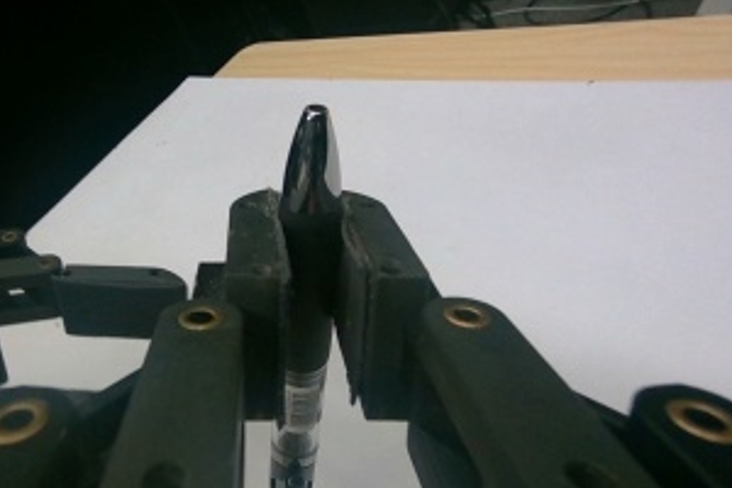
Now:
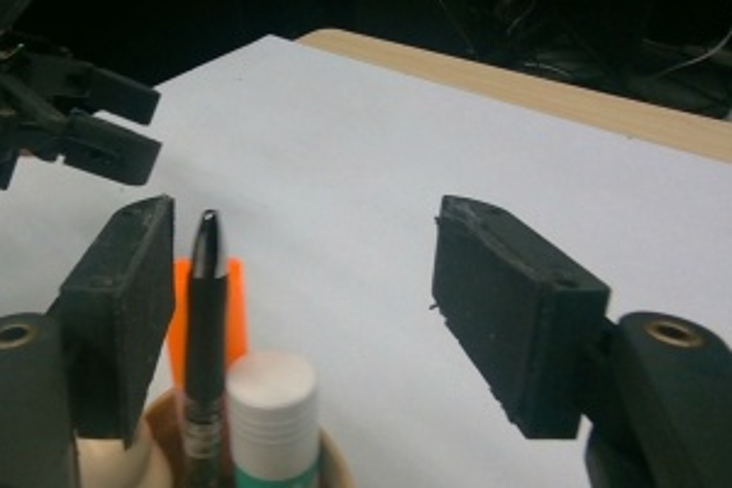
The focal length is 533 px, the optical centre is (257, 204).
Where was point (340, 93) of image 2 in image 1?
[267, 127]
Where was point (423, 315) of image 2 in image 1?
hidden
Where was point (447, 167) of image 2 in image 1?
[393, 188]
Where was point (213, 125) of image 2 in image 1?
[143, 210]
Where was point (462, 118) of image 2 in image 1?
[399, 116]
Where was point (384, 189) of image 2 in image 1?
hidden
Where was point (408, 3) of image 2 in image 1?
out of view
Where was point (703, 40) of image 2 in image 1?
out of view
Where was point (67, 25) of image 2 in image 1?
[19, 117]
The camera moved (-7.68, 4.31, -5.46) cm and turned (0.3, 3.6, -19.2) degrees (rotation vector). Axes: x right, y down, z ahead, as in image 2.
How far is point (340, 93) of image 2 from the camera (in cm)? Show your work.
Same point in image 1: (267, 127)
Lens distortion: small
Corrected for the turn = (267, 127) rotated by (-0.3, -3.6, 19.2) degrees = (258, 132)
Parallax in x = 258 − 340 = -82 px
Pixels from centre = 258 − 257 = 1 px
Depth = (focal length × move right − pixels from centre × move ahead) ÷ parallax = (533 × (-7.68) − 1 × (-5.46)) ÷ (-82) = (-4093.44 − (-5.46)) ÷ (-82) = -4087.98 ÷ (-82) = 49.9 cm
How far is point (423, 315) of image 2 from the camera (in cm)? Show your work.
Same point in image 1: hidden, so can't triangulate
Depth ≈ 28.4 cm
